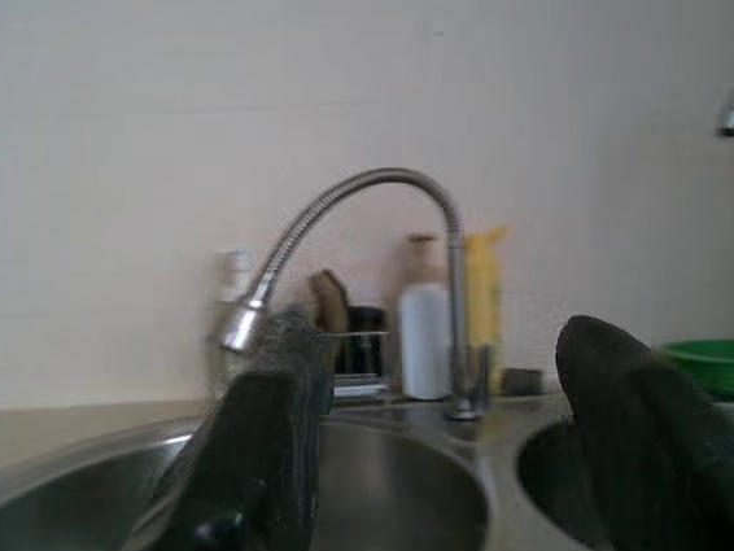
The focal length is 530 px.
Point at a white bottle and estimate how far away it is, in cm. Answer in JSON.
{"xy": [423, 301], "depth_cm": 58.2}
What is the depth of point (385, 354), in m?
0.596
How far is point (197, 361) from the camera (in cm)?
64.1
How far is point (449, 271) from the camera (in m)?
0.532
